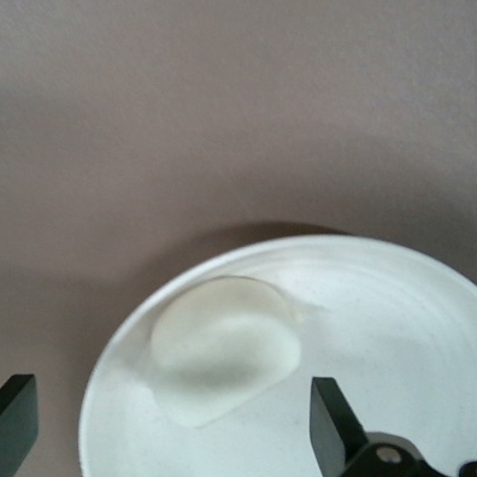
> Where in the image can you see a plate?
(416,331)
